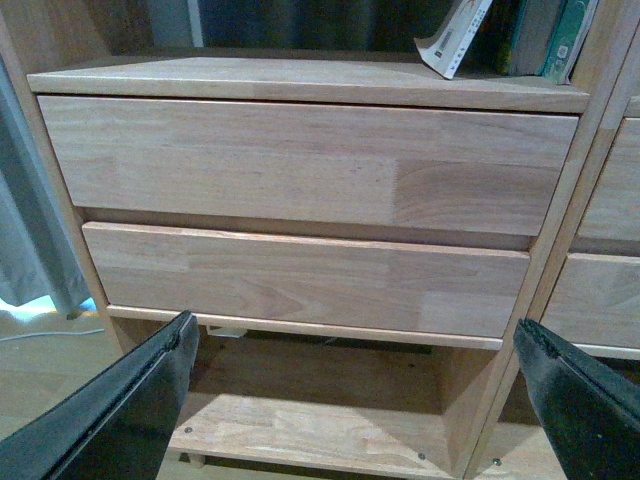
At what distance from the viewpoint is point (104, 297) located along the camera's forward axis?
22.11 inches

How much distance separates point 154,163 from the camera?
43.9cm

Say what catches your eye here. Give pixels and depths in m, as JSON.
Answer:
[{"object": "pale curtain", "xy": [25, 230], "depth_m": 0.944}, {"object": "open bottom shelf", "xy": [310, 421], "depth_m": 0.772}, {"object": "teal-edged book", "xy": [563, 38], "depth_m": 0.399}]

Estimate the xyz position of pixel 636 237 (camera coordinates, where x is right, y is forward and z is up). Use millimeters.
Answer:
(342, 427, 8)

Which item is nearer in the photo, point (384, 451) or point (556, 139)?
point (556, 139)

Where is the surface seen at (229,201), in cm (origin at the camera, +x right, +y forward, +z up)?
(-10.3, 45.4, 5.0)

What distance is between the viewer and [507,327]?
1.665 ft

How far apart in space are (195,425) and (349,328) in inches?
16.85

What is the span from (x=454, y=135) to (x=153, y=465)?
0.379 meters

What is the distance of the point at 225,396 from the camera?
0.820 meters

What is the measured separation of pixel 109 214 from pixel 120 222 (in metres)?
0.016

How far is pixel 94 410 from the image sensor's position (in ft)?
0.215

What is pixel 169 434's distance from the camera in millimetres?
88

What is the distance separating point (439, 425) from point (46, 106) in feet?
2.625

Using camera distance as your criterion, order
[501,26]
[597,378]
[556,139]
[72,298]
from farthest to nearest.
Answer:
[72,298]
[501,26]
[556,139]
[597,378]

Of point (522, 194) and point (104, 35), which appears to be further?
point (104, 35)

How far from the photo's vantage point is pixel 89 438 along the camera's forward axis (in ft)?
0.201

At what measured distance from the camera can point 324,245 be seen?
46.9 centimetres
